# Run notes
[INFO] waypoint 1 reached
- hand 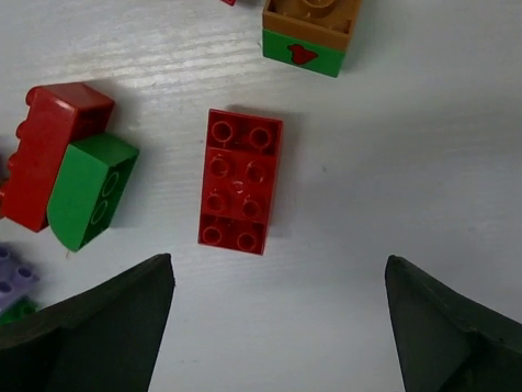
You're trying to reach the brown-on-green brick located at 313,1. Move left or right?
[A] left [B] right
B
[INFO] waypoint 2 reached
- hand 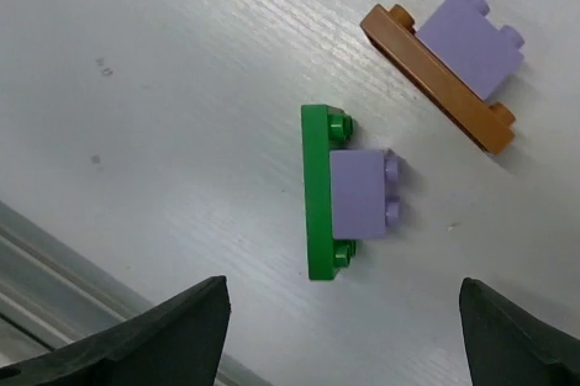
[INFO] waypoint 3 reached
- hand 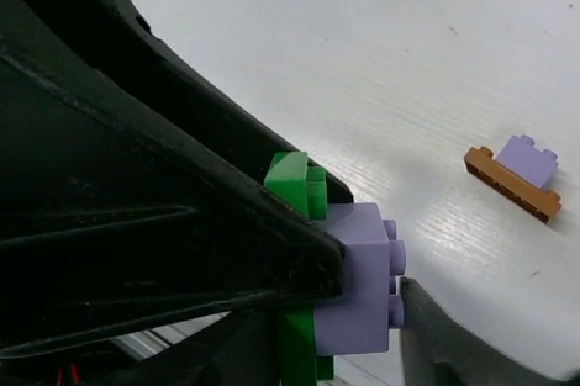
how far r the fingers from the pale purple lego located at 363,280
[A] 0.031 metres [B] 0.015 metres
A
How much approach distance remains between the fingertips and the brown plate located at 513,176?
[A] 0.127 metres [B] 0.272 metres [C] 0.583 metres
A
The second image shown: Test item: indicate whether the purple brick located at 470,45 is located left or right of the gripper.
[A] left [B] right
B
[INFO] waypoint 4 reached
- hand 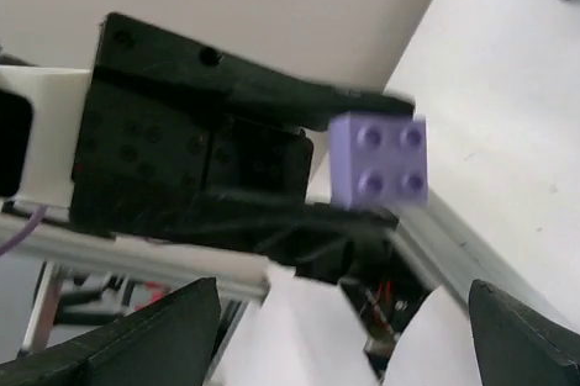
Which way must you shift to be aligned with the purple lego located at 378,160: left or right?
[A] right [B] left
A
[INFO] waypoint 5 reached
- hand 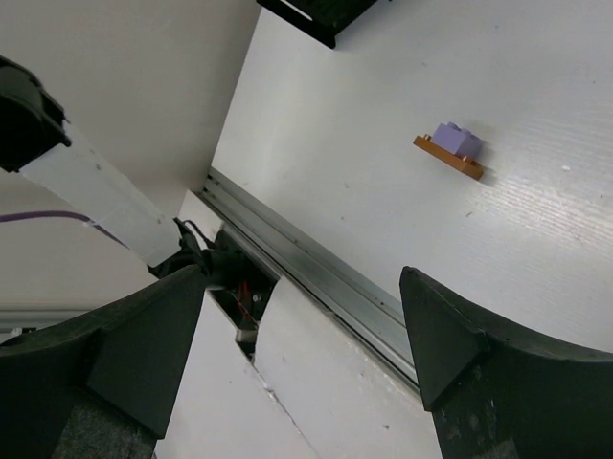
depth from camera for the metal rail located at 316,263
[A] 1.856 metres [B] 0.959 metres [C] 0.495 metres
C
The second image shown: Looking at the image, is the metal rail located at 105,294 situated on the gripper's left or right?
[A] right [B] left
B
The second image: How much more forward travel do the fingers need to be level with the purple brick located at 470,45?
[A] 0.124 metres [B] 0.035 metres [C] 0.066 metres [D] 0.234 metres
C
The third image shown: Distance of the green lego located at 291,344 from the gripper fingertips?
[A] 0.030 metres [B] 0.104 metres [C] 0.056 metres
A
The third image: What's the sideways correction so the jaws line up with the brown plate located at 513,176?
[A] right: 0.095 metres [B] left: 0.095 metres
A
